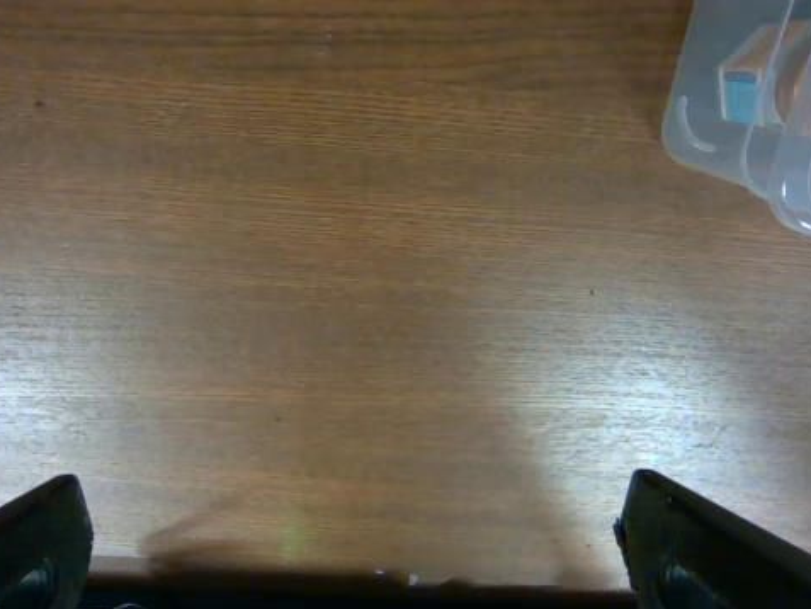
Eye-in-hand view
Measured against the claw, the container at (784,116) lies right.
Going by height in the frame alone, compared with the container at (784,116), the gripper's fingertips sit lower.
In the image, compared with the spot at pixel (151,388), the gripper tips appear lower.
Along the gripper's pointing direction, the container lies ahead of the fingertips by 10 cm.
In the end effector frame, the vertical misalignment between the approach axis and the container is 5 cm up.
